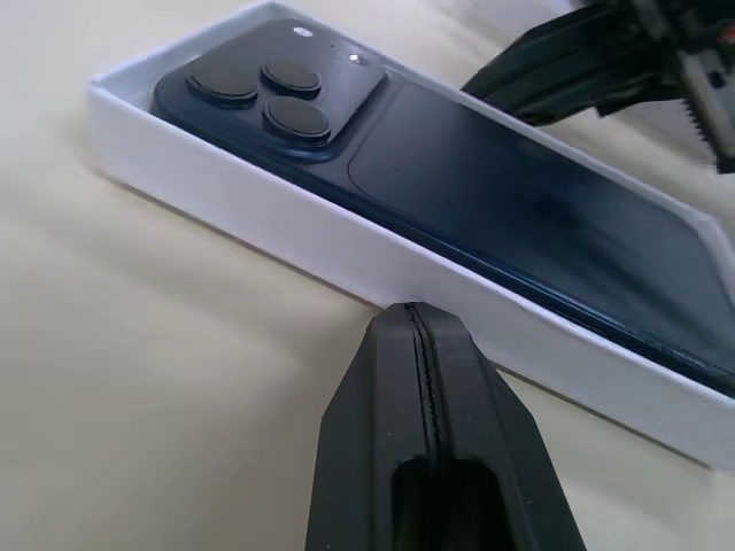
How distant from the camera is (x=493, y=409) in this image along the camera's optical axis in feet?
0.206

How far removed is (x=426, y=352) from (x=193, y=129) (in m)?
0.067

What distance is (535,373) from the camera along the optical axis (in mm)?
103

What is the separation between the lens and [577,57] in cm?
15.8

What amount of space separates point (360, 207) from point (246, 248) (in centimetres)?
3.1

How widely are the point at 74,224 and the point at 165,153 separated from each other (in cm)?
2.6

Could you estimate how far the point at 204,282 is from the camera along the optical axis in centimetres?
9.8

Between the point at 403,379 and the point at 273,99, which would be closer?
the point at 403,379

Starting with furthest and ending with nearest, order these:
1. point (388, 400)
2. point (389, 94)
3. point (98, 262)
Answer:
point (389, 94)
point (98, 262)
point (388, 400)

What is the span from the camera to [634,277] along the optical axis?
11.3 cm

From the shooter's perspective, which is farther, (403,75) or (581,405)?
(403,75)

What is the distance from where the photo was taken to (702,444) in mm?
105

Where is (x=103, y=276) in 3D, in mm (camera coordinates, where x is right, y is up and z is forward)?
(-54, 0, 91)

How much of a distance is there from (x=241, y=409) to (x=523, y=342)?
0.195ft

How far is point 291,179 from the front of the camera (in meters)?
0.094

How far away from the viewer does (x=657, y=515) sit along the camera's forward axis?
101mm

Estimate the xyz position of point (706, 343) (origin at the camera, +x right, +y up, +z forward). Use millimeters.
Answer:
(79, -15, 105)

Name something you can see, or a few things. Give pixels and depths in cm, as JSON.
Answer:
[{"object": "shallow white box", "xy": [287, 230], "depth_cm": 9.8}]
